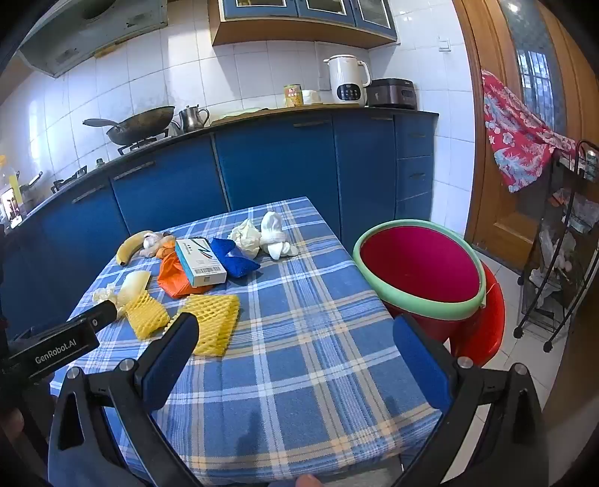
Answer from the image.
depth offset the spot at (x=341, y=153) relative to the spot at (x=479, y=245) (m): -0.20
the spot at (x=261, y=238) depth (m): 0.36
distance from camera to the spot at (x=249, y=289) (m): 0.30
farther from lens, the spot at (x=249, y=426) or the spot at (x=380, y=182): spot at (x=380, y=182)
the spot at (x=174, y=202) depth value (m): 0.69
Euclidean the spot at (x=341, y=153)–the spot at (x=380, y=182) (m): 0.29
